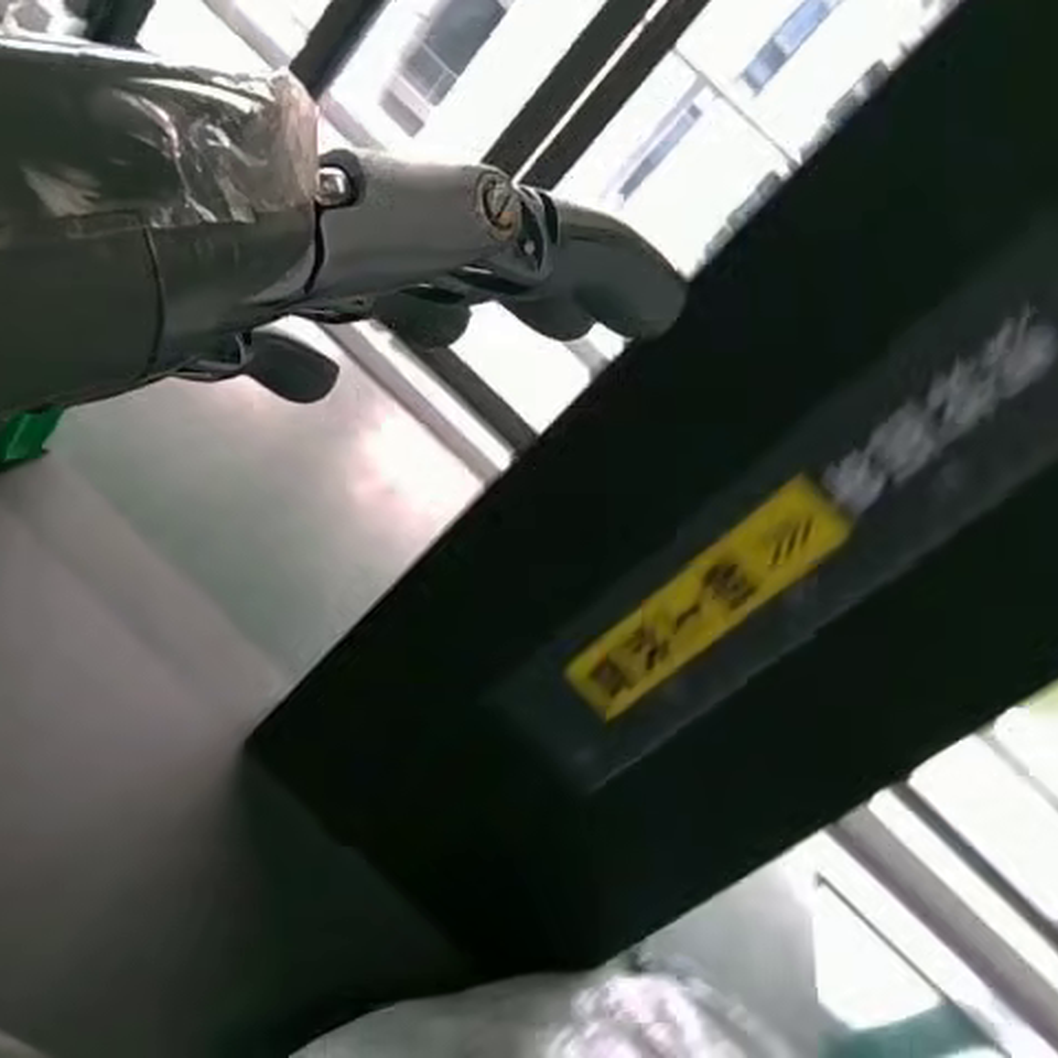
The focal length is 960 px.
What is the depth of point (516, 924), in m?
0.361
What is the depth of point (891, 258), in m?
0.232
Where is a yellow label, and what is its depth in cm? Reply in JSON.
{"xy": [792, 530], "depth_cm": 26.6}
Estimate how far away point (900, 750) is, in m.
0.277
